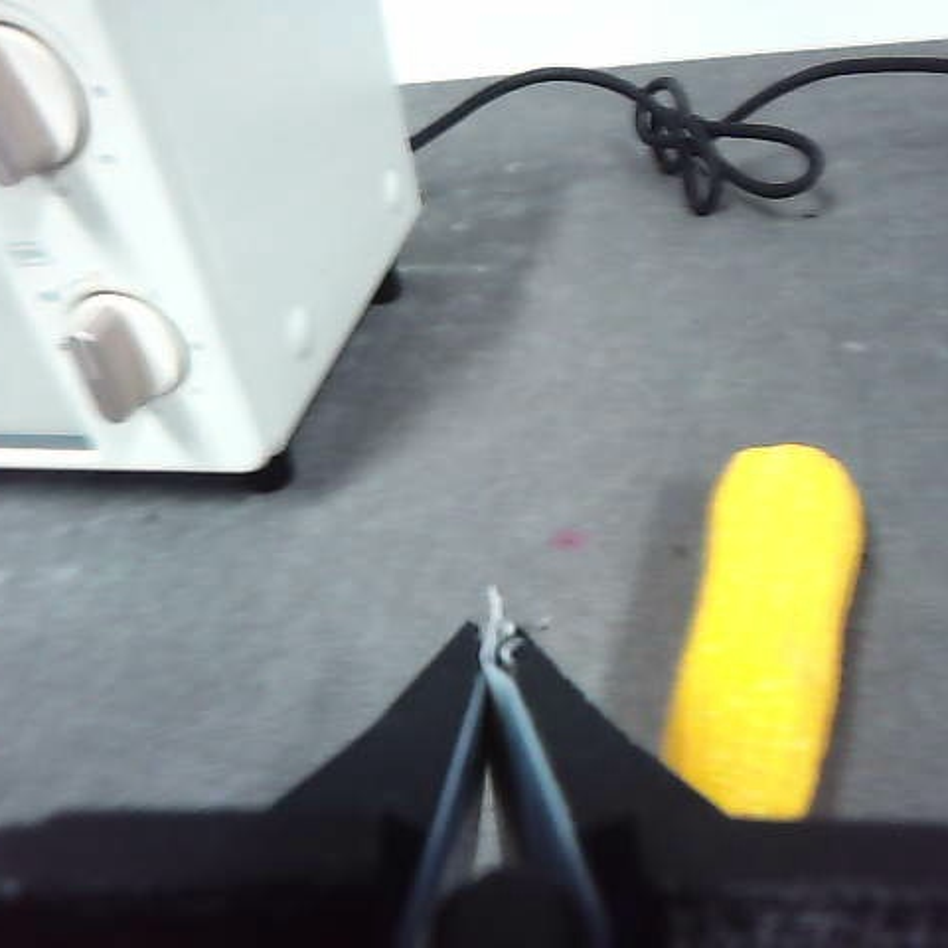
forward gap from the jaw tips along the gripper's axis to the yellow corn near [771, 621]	8 centimeters
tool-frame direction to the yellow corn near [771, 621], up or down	down
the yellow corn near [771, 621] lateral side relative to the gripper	right
